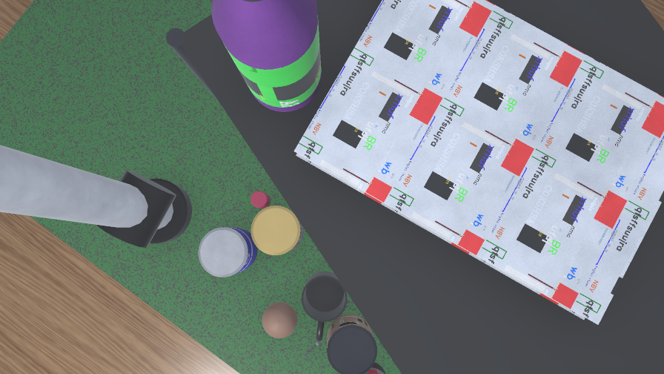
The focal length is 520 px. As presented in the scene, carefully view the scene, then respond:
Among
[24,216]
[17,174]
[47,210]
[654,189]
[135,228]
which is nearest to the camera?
[654,189]

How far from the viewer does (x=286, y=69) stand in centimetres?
29.9

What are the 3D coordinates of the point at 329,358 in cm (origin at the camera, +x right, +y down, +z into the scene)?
(-0.4, 25.0, 75.4)

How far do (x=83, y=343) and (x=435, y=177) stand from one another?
1.729 metres

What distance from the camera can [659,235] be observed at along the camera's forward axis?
0.390 m

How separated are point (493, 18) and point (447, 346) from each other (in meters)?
0.244

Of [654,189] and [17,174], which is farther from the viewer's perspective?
[17,174]

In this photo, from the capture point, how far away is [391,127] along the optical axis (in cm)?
37.5

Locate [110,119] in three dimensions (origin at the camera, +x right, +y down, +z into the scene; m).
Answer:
(-0.384, -0.116, 0.894)

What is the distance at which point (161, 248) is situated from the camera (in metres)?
0.875

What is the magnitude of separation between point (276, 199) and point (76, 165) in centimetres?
34.7

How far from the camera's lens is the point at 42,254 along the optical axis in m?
1.767

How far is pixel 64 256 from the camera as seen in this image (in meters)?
1.766

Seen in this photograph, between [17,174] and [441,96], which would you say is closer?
[441,96]

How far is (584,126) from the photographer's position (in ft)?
1.230

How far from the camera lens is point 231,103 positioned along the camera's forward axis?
398 mm

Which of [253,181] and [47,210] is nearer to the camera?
[47,210]

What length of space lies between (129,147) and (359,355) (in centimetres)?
51.8

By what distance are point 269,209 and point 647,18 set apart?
526 millimetres

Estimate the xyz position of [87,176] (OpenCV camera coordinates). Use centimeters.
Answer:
(-28.5, -1.2, 60.4)

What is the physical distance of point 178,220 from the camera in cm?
84.4

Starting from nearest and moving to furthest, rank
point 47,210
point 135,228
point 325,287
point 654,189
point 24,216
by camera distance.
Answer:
1. point 654,189
2. point 47,210
3. point 135,228
4. point 325,287
5. point 24,216

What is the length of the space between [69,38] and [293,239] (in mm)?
544
